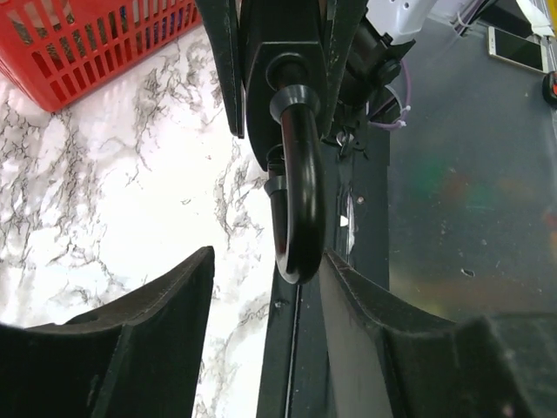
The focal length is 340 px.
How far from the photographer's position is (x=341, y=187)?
49.6cm

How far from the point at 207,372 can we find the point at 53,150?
315mm

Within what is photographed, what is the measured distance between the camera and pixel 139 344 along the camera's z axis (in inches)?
2.84

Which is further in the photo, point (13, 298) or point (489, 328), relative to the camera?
point (13, 298)

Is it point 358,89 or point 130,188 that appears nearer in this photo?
point 130,188

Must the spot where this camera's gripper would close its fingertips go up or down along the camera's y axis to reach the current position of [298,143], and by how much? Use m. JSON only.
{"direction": "up", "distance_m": 0.038}

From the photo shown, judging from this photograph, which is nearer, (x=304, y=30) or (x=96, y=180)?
(x=304, y=30)

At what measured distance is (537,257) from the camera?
55.7cm

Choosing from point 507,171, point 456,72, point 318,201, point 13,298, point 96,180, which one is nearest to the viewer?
point 318,201

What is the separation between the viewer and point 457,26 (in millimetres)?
702

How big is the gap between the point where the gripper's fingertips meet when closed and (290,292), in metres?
0.289

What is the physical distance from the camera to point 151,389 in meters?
0.079

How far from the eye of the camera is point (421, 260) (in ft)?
1.611

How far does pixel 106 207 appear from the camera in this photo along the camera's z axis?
39.7 centimetres

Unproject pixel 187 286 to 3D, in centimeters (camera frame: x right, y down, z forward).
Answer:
(-2.9, 2.3, 10.7)

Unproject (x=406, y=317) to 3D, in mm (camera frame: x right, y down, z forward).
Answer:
(28, 23, 75)

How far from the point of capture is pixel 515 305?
0.513 meters

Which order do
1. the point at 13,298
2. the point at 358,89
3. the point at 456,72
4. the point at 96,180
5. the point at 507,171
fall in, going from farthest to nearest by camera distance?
the point at 456,72, the point at 507,171, the point at 358,89, the point at 96,180, the point at 13,298

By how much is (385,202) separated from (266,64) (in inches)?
17.19

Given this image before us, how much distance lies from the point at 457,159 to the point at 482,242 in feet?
0.477

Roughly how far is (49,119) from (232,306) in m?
0.318

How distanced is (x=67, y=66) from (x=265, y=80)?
0.363 meters

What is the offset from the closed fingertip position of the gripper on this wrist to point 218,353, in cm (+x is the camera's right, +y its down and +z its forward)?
(-6.4, 13.8, 22.8)

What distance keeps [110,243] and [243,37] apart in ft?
1.107

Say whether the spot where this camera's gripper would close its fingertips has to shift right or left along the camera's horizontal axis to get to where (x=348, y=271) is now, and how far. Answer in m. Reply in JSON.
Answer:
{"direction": "right", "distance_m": 0.029}

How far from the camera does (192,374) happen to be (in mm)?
115

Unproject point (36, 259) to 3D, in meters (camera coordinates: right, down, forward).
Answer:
(-0.260, 0.050, 0.359)
